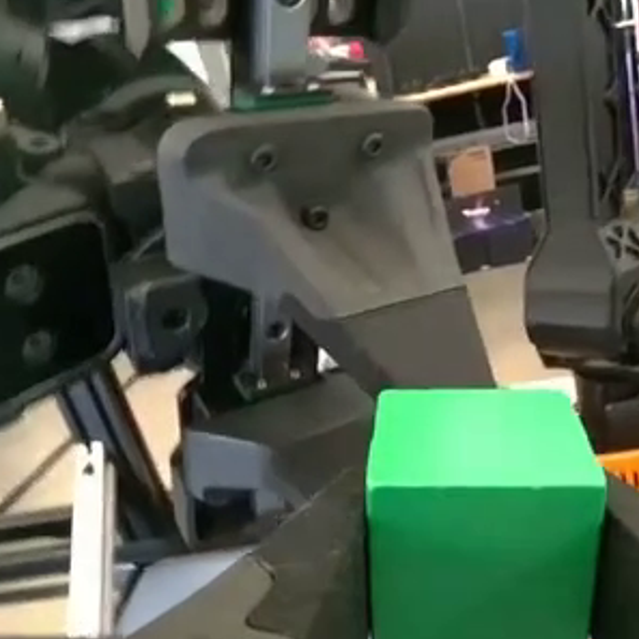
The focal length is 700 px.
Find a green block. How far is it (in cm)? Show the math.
Position in the image: (487, 489)
Opposite edges: (368, 528), (599, 528)
Size in the image = 599 − 368 = 231 px
Actual size ≈ 2.9 cm
Distance from the camera = focal length × actual size / size in the image = 700 × 2.9 / 231 = 8.8 cm
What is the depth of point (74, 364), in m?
0.155
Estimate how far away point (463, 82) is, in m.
3.598
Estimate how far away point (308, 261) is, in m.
0.127
